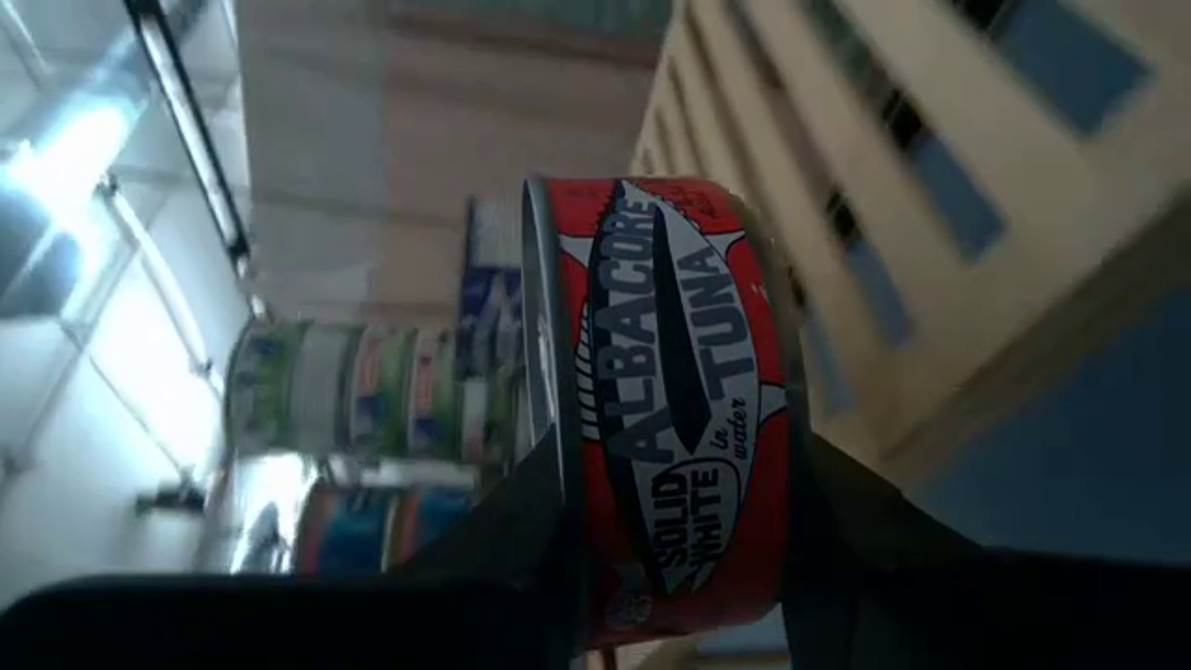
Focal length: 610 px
> Give me the width of the on-edge red can at <667, 326>, please. In meters, please.
0.031
> What is the true length of the on-edge red can at <667, 326>, not its size in pixels in meters?
0.068
